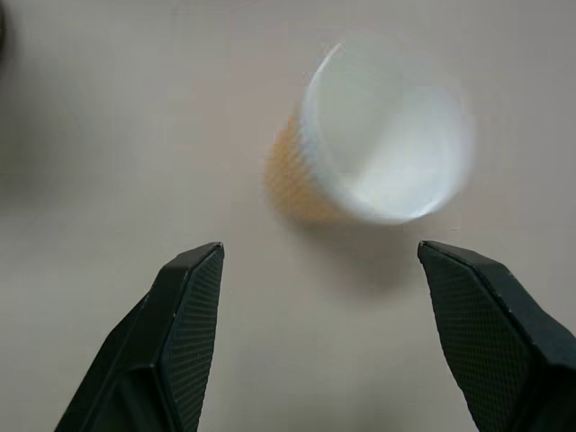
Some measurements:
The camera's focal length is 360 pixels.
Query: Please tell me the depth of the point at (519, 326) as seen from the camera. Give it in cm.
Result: Looks like 6.2 cm.
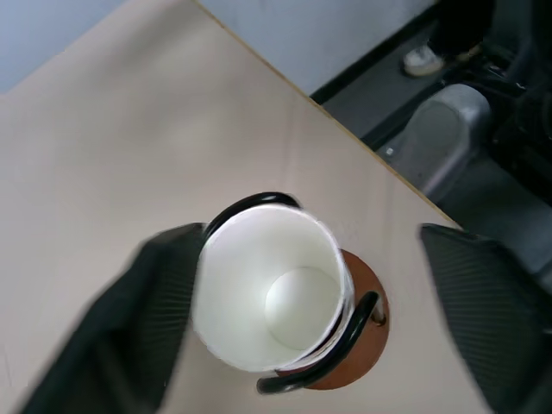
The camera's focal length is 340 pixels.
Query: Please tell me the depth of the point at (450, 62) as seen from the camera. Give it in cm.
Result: Looks like 111.8 cm.
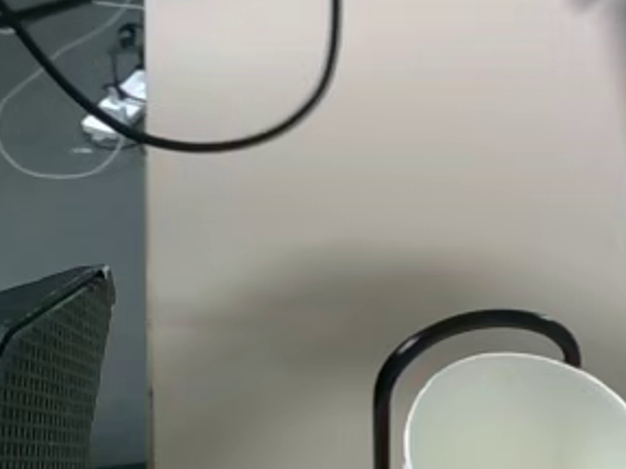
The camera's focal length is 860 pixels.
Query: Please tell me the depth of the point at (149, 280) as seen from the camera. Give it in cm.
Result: Looks like 45.0 cm.
